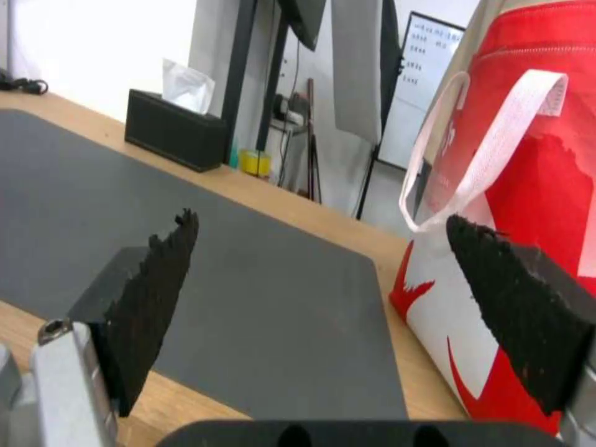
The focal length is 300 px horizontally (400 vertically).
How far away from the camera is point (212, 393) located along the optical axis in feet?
0.883

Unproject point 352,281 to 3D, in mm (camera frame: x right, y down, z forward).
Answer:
(96, 77, 528)

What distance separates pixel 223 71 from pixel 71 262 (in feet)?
2.742

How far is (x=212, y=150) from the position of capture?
0.794 m

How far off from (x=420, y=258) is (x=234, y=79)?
81.4cm

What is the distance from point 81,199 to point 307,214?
1.455 feet

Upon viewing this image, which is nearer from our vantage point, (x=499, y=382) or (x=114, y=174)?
(x=499, y=382)

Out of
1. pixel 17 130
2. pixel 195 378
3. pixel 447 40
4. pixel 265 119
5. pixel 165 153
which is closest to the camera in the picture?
pixel 195 378

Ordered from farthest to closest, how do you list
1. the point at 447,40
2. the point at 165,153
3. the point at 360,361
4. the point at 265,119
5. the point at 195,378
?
1. the point at 447,40
2. the point at 265,119
3. the point at 165,153
4. the point at 360,361
5. the point at 195,378

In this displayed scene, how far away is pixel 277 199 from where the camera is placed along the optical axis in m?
0.733

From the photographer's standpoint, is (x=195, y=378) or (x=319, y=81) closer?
(x=195, y=378)

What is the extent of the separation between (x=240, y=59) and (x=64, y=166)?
62.9 cm

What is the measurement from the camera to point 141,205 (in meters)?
0.474

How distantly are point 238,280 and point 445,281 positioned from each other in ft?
0.861

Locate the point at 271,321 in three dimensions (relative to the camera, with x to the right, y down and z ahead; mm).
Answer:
(-33, 91, 373)

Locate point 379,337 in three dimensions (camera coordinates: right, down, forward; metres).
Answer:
(0.116, 0.122, 0.427)

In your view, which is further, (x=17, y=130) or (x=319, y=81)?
(x=319, y=81)

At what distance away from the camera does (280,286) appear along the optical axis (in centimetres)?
43.9

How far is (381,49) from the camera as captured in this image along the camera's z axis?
1.592 metres

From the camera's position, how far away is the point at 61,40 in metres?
0.879

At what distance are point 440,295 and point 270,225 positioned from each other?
12.85 inches

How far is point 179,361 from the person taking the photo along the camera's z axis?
0.924 feet

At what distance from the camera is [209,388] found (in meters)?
0.271
